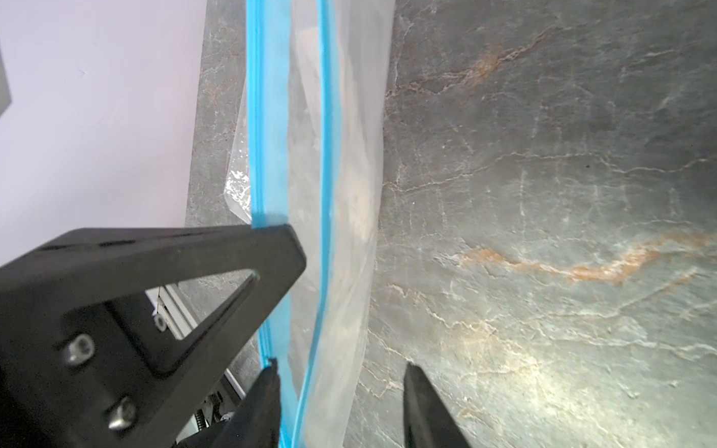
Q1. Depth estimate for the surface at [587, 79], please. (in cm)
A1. 16.0 cm

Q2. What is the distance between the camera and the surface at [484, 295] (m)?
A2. 0.202 m

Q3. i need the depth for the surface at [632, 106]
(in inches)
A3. 5.9 in

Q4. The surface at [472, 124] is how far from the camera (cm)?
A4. 19.9 cm

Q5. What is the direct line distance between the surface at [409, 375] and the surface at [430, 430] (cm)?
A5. 1.9 cm

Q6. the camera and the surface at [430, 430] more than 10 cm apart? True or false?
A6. False

